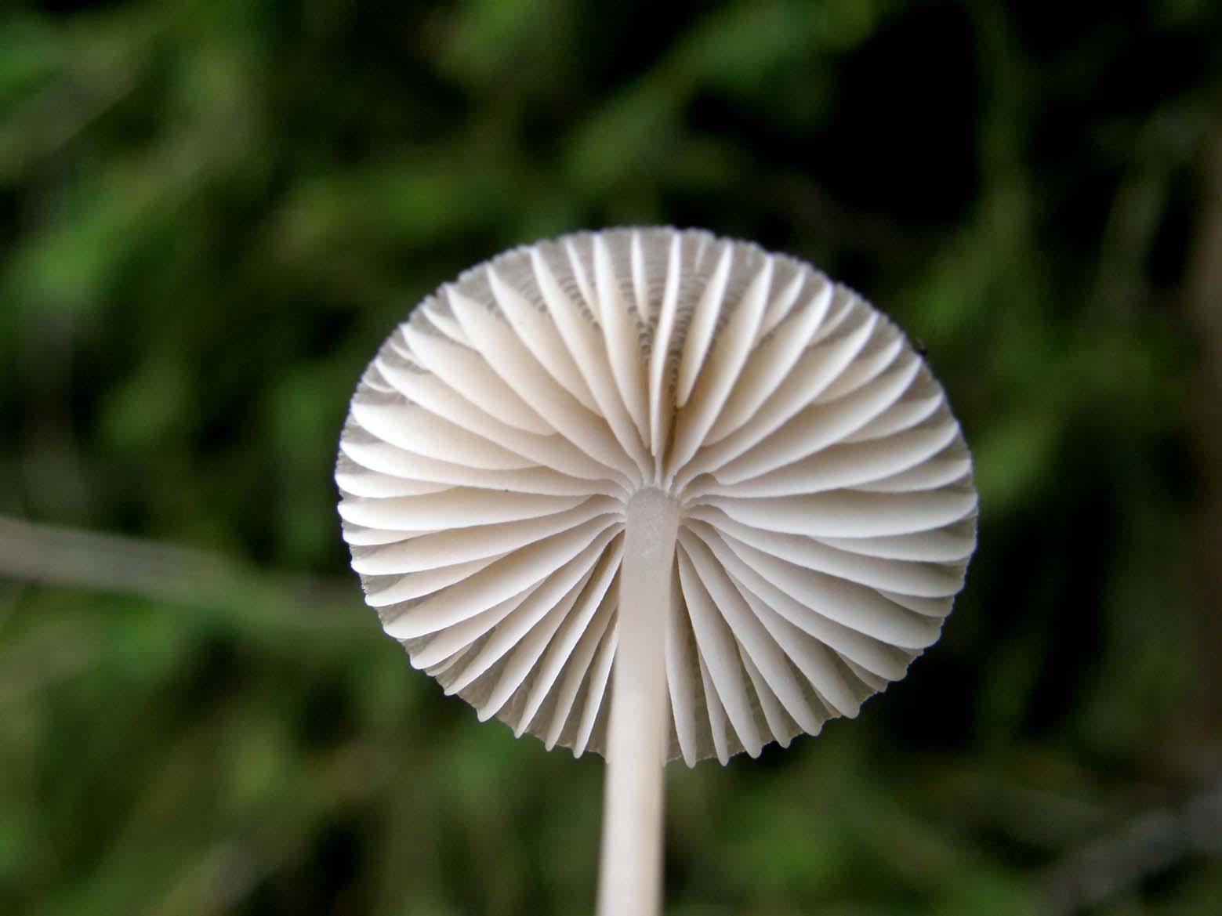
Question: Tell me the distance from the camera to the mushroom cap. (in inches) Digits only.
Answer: 2.3

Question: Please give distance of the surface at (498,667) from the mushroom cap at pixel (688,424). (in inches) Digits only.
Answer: 0.5

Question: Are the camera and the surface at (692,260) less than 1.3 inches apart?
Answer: no

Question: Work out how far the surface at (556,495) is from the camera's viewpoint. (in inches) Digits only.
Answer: 2.4

